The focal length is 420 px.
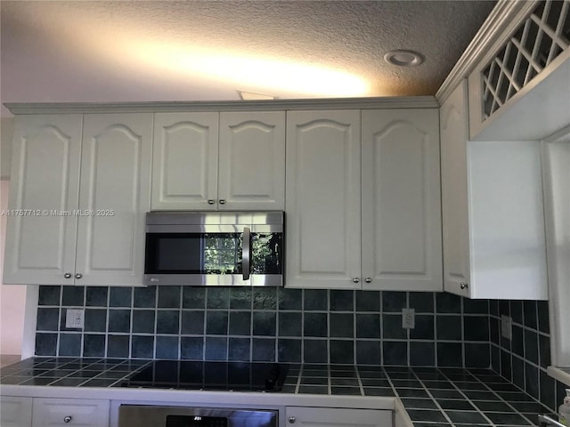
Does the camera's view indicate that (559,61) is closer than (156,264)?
Yes

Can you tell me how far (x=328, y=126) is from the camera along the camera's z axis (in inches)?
84.0

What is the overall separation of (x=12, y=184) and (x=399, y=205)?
78.6 inches

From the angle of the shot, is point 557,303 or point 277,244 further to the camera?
point 277,244

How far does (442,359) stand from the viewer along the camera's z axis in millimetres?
2230

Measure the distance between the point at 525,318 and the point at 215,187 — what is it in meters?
1.54

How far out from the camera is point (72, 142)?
7.30 ft

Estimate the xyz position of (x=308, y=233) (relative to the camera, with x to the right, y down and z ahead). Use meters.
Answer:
(0.12, 0.10, 2.09)

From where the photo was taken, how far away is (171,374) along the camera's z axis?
2061 mm

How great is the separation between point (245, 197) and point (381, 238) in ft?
2.30

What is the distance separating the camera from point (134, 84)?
234 centimetres

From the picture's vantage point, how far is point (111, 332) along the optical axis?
2.38 meters

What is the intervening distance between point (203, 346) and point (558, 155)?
1.91 m

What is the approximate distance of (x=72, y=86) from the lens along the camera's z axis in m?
2.41

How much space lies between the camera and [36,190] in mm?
2223

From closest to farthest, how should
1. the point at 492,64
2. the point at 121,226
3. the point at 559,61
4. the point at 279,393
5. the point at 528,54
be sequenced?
the point at 559,61 → the point at 528,54 → the point at 492,64 → the point at 279,393 → the point at 121,226

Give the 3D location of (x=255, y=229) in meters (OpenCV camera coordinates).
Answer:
(-0.14, 0.08, 2.04)

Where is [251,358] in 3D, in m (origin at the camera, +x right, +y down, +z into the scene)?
(-0.18, 0.79, 2.31)

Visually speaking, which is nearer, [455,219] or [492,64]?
[492,64]

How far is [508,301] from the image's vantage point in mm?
1992

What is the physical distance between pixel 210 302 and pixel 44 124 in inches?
51.3

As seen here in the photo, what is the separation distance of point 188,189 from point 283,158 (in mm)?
511

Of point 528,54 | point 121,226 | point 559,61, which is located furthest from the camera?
point 121,226
